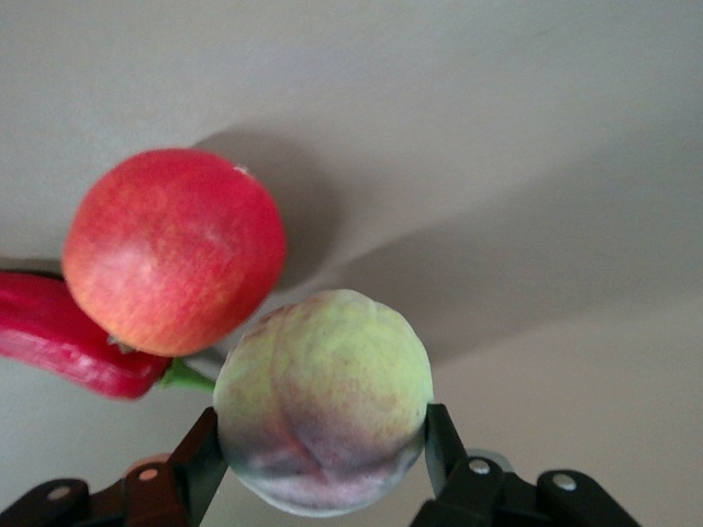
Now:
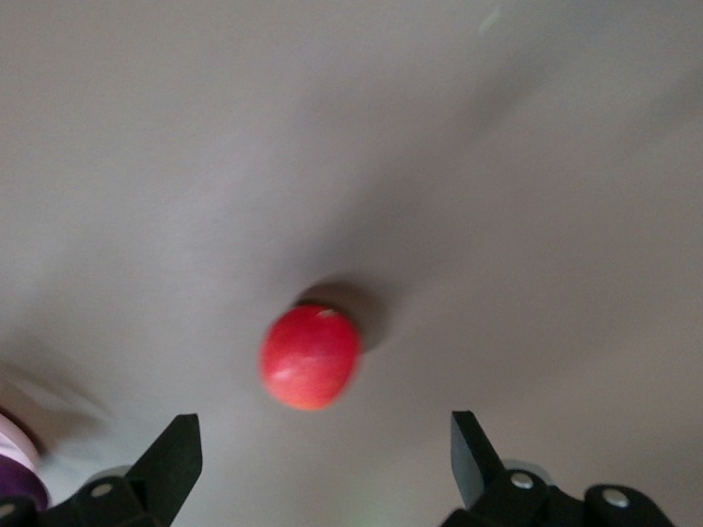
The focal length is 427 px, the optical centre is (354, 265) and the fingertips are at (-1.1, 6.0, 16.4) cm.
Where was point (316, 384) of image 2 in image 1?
[191, 288]
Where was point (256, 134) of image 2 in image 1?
out of view
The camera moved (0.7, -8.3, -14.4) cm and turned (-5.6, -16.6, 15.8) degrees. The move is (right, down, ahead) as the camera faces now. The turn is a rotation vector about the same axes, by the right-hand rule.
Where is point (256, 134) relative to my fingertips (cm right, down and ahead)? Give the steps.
In image 1: out of view, so can't triangulate
Estimated depth ≈ 27.9 cm
Right of the camera = (x − centre x) × depth / focal length = (256 − 354) × 27.9 / 427 = -6.4 cm
Down from the camera = (y − centre y) × depth / focal length = (134 − 265) × 27.9 / 427 = -8.6 cm
From the fingertips = (right, down, depth) − fingertips = (-6.4, -8.6, 27.9) − (-1.1, 6.0, 16.4) = (-5.3, -14.6, 11.5) cm
Would closing now pinch that exact spot? no
